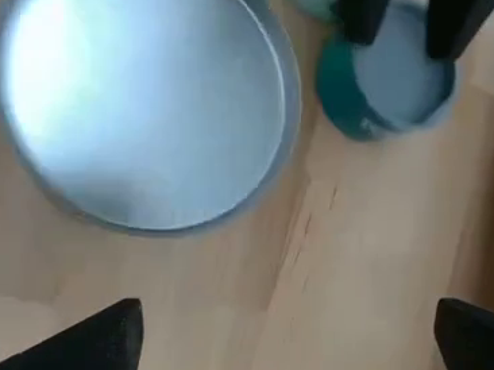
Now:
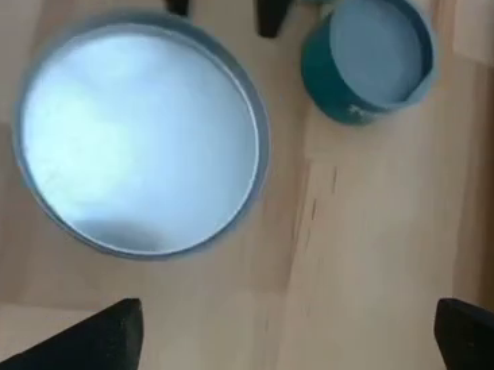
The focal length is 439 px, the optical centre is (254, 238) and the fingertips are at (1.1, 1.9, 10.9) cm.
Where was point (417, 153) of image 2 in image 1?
[423, 180]
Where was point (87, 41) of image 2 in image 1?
out of view
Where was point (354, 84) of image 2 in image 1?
[370, 96]
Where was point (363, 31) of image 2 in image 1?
[387, 43]
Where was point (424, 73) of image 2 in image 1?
[443, 98]
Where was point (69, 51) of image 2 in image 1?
out of view
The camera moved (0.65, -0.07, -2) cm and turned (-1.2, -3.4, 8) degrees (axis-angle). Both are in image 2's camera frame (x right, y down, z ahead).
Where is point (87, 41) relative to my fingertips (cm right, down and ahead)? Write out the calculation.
Match in image 1: out of view, so can't triangulate
Depth ≈ 11.9 cm
Right of the camera = (x − centre x) × depth ÷ focal length = (87 − 254) × 11.9 ÷ 439 = -4.5 cm
Down from the camera = (y − centre y) × depth ÷ focal length = (41 − 238) × 11.9 ÷ 439 = -5.3 cm
From the fingertips = (right, down, depth) − fingertips = (-4.5, -5.3, 11.9) − (1.1, 1.9, 10.9) = (-5.6, -7.2, 1.0) cm
Would the fingertips close on that exact spot? no
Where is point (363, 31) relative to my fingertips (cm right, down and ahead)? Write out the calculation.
Match in image 1: (387, 43)
Lens distortion: small
Corrected for the turn = (387, 43) rotated by (1.2, 3.4, -8) degrees = (387, 9)
Shift in x = 387 − 363 = 24 px
Pixels from centre = 387 − 254 = 133 px
Depth = (focal length × move right − pixels from centre × move ahead) ÷ shift = (439 × 0.65 − 133 × (-2)) ÷ 24 = (285.35 − (-266)) ÷ 24 = 551.35 ÷ 24 = 23.0 cm
Right of the camera = (x − centre x) × depth ÷ focal length = (363 − 254) × 23.0 ÷ 439 = 5.7 cm
Down from the camera = (y − centre y) × depth ÷ focal length = (31 − 238) × 23.0 ÷ 439 = -10.8 cm
From the fingertips = (right, down, depth) − fingertips = (5.7, -10.8, 23.0) − (1.1, 1.9, 10.9) = (4.6, -12.7, 12.1) cm
Would the fingertips close on that exact spot? no
